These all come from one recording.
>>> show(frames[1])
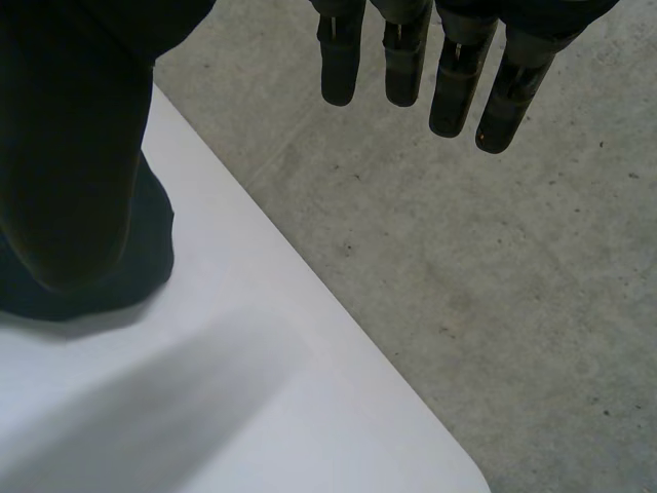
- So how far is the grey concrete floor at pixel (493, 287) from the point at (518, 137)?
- 224 mm
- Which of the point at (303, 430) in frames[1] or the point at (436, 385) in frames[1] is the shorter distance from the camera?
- The point at (303, 430) in frames[1]
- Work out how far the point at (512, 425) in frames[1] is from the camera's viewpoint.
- 636 mm
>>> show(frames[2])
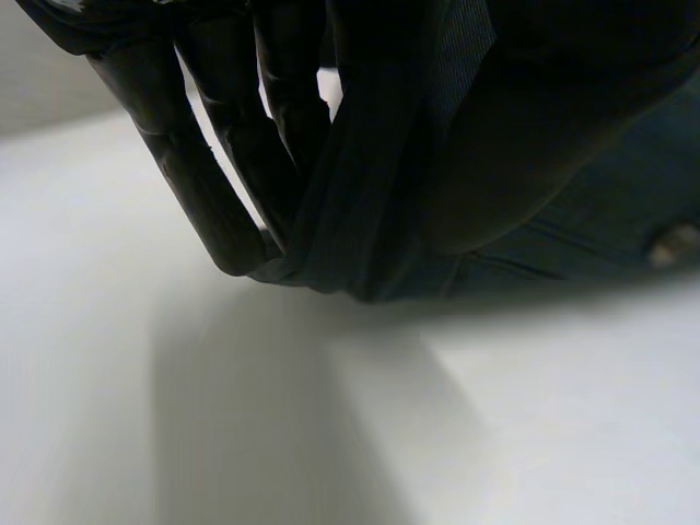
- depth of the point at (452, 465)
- 220 mm
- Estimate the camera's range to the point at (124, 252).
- 320 mm
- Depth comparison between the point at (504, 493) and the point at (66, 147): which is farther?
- The point at (66, 147)
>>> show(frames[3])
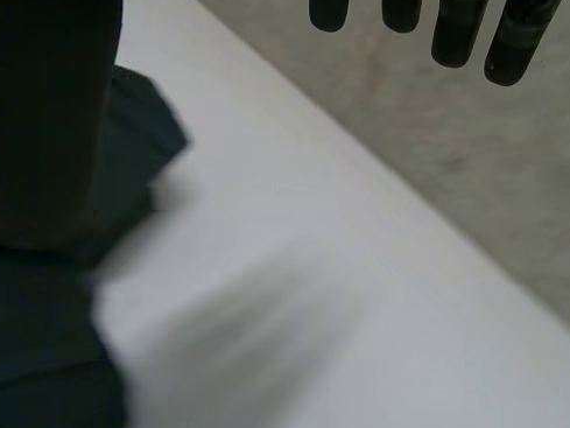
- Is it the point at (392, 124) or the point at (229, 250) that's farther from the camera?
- The point at (392, 124)
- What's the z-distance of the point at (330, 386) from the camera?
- 445 mm
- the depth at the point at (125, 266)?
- 428 mm
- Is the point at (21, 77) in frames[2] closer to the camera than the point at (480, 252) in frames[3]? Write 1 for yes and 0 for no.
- 1
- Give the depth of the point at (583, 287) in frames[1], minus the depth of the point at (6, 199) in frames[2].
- 188 mm
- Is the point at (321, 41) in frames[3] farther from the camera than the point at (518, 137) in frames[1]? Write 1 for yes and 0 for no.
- 1
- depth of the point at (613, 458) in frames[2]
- 224 mm
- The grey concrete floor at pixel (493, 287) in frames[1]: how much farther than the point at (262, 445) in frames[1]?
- 157 mm
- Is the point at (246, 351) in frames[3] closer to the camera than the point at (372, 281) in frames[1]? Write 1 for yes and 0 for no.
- 1
